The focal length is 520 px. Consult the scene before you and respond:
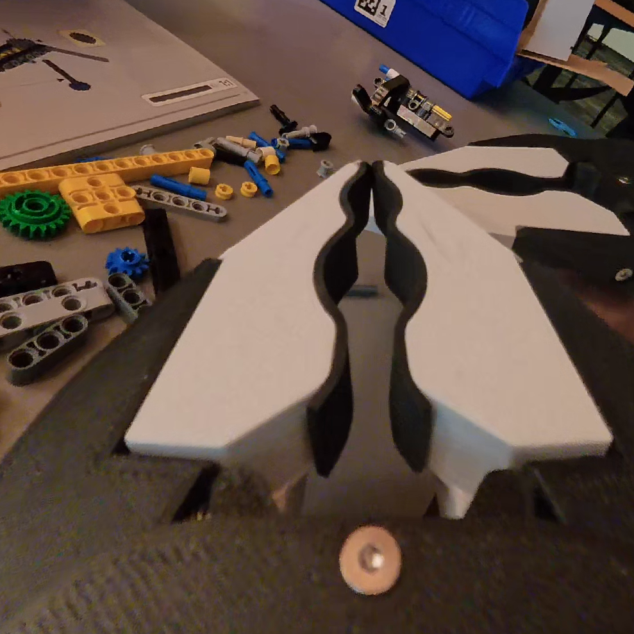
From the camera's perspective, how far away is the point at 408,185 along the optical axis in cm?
11.2

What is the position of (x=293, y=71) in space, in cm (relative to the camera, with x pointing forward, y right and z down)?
(35.6, -1.8, -18.0)

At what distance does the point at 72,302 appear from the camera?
0.18 meters

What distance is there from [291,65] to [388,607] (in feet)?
1.24

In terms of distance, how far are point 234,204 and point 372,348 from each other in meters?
0.09

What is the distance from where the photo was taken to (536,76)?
2.31 meters

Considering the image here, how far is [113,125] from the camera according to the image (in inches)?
9.39

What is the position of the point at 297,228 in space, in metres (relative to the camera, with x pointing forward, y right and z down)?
(0.102, -0.004, -0.018)

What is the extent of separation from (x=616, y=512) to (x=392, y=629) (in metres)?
0.03

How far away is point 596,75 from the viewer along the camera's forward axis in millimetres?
429

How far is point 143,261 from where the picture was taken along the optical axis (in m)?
0.20

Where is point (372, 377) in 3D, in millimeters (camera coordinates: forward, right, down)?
(207, 22, 21)

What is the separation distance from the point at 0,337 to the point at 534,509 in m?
0.15

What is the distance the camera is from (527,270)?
89 mm

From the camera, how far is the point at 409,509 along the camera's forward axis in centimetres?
17.9

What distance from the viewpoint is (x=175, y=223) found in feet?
0.72
